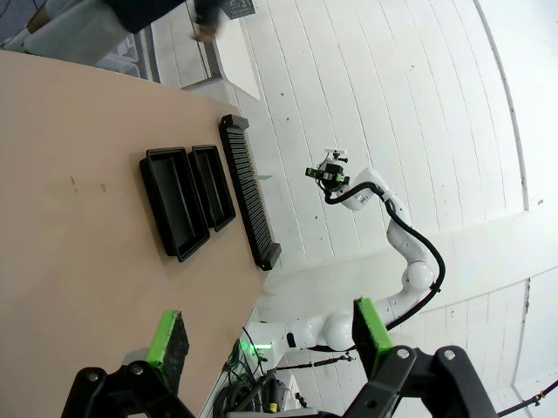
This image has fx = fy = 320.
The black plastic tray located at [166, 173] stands 26 mm high.
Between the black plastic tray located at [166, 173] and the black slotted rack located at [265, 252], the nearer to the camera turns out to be the black plastic tray.
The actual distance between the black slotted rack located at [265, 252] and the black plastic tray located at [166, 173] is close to 498 mm.
